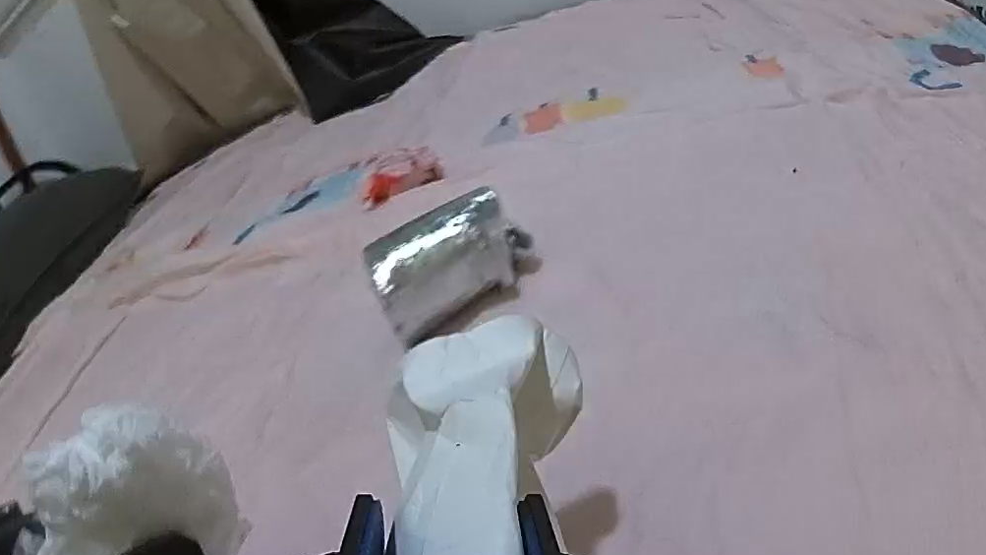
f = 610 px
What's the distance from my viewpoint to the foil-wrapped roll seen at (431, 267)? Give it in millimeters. 286mm
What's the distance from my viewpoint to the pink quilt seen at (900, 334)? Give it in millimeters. 184mm
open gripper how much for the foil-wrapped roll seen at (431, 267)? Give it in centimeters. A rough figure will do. 5cm
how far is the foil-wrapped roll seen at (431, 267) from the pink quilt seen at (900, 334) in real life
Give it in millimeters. 212mm
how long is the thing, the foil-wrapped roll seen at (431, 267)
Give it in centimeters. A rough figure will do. 7cm
